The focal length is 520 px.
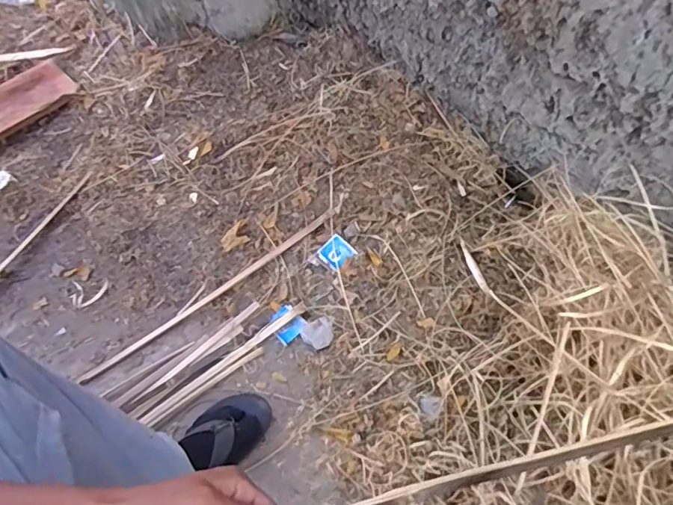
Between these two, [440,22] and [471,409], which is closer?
[471,409]

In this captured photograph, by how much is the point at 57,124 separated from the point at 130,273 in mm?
511

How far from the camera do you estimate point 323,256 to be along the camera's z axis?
40.75 inches

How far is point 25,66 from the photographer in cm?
142.1

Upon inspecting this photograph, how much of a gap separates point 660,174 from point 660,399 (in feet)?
1.282

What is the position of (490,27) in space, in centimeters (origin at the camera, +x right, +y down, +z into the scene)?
(28.6, -41.7, 96.9)

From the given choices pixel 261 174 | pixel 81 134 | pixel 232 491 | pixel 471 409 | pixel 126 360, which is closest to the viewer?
pixel 232 491

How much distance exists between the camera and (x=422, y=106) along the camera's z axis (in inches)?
45.79

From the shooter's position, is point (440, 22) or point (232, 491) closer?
point (232, 491)

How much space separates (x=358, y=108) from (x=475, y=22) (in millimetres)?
306

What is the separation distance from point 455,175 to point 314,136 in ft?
1.031

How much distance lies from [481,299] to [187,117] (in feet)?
2.567

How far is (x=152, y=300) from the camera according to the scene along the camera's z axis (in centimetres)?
102.5

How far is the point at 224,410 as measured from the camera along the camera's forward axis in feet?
2.790

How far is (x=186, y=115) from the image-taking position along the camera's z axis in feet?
4.018

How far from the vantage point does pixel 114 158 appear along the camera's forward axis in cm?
120.4

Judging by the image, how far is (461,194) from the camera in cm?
105.9

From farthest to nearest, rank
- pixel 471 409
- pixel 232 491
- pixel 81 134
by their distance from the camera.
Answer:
pixel 81 134 → pixel 471 409 → pixel 232 491

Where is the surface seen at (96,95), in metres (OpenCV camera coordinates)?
(-0.601, -0.395, 1.312)

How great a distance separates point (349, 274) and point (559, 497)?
499 mm

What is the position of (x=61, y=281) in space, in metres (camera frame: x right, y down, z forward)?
(-0.561, 0.059, 1.069)

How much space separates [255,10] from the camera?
4.278 ft

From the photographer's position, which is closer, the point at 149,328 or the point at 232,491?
the point at 232,491
